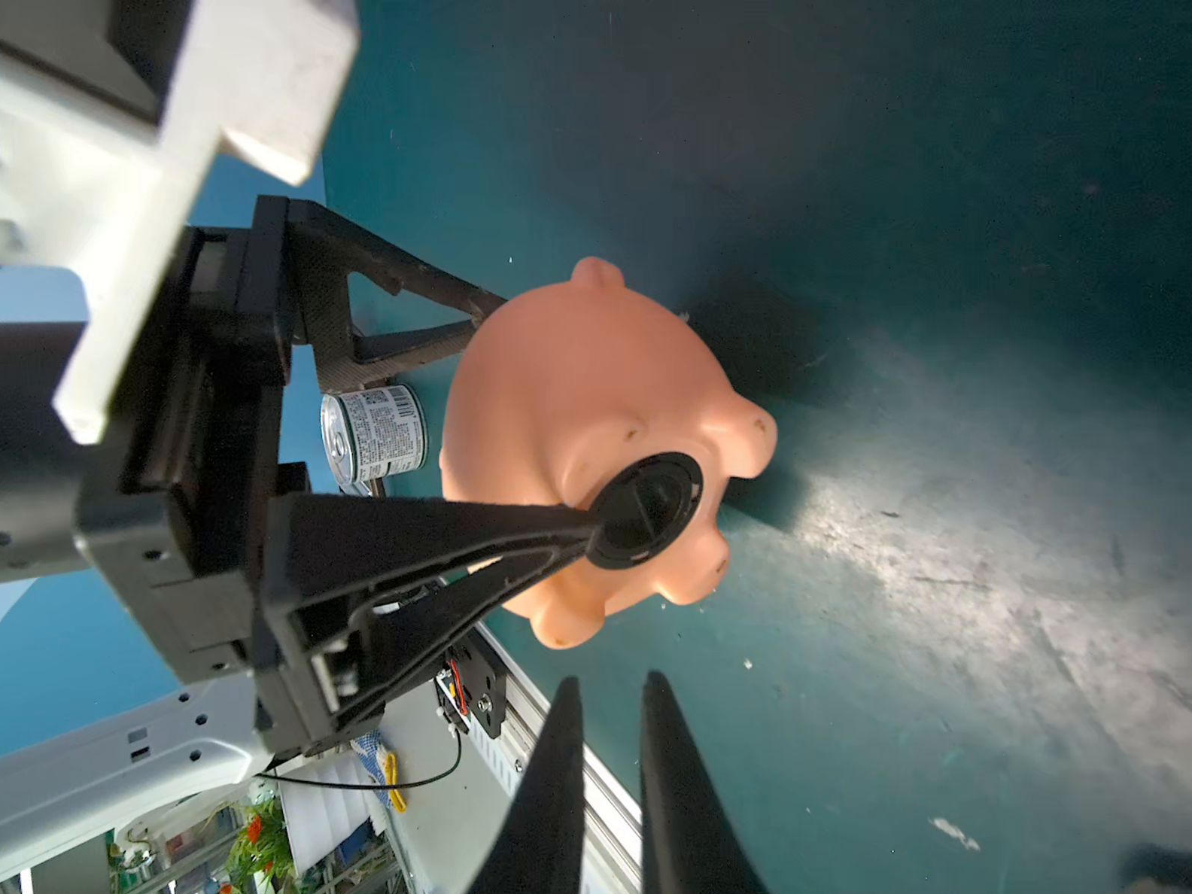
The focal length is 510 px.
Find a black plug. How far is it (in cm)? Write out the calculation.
Position in the image: (646, 509)
Endpoints: (591, 562), (693, 460)
Apparent size = √((693 − 591)² + (562 − 460)²) = 144 px
True size ≈ 4.2 cm
Distance from the camera = focal length × true size ÷ apparent size = 510 × 4.2 ÷ 144 = 14.9 cm
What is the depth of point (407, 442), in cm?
42.4
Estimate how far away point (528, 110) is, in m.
0.265
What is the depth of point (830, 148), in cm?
16.1
